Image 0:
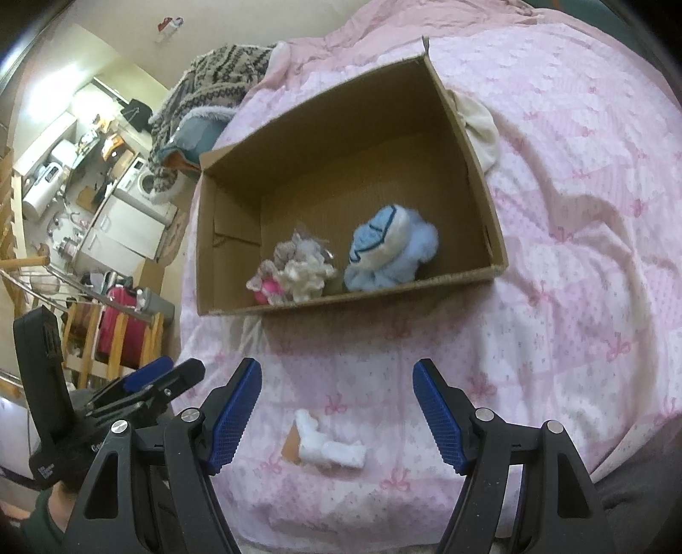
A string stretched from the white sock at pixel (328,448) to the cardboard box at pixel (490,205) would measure 20.5 cm.
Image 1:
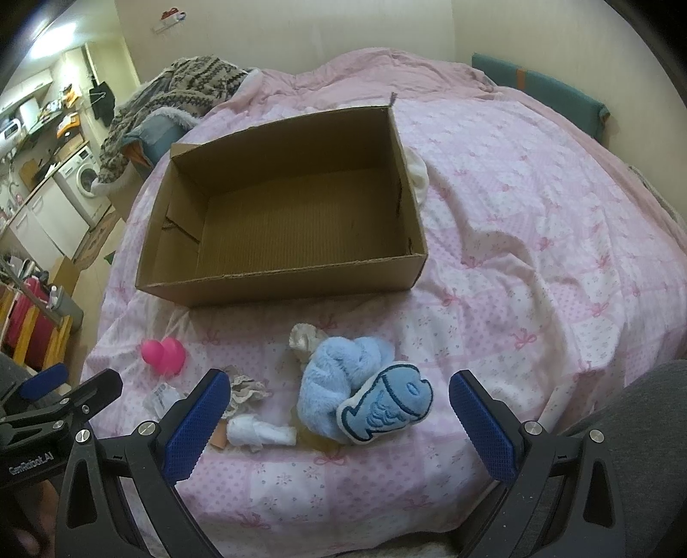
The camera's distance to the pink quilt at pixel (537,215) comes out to 29.1 cm.
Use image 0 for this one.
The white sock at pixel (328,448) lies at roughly 18.4 cm from the camera.
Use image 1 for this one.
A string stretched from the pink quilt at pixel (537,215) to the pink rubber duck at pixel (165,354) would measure 50.6 cm.
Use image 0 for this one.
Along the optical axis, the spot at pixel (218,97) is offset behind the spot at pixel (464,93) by 26.3 cm.
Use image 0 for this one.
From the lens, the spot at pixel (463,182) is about 21.3 cm away.
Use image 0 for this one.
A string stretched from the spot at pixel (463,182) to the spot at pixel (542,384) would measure 18.9 cm.
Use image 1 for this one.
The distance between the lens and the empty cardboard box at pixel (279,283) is 22.4 cm.
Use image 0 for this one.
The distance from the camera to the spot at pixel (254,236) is 33.7 cm.
